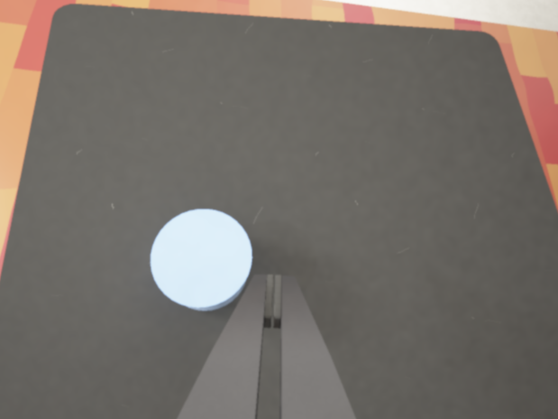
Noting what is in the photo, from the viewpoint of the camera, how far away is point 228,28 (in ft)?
0.956

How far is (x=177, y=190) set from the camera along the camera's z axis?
0.237 metres

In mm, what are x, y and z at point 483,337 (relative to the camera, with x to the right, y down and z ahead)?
(143, 89, 232)

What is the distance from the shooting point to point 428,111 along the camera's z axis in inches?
11.47

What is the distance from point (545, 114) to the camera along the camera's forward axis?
30.9 centimetres

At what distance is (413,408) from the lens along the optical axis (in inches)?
8.29

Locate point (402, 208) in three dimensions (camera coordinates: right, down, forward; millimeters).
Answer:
(96, -1, 257)

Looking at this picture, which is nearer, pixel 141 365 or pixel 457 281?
pixel 141 365

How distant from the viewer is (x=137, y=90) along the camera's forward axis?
0.849ft

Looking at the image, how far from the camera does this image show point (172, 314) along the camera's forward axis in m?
0.210

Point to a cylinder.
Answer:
[201, 259]

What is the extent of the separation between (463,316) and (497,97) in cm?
20.6

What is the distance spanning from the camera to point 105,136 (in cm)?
24.3

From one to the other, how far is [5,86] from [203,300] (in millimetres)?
225

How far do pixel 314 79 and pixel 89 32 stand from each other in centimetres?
18.8

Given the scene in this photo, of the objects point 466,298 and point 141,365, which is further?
point 466,298

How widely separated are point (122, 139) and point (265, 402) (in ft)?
0.670

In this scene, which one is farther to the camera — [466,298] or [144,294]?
[466,298]
